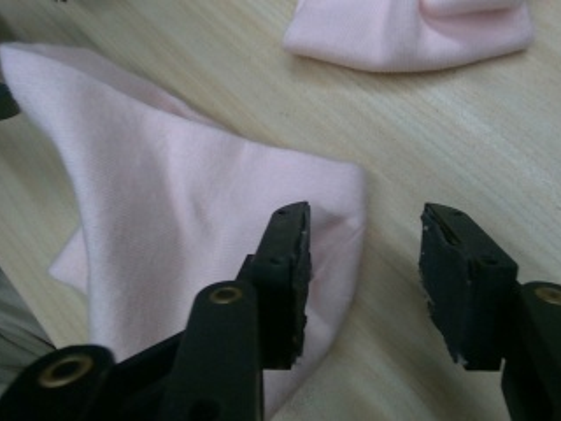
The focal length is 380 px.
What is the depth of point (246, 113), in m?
0.136
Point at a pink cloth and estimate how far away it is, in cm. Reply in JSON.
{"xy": [376, 35], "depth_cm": 12.3}
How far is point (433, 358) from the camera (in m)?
0.111
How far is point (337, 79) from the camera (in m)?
0.133
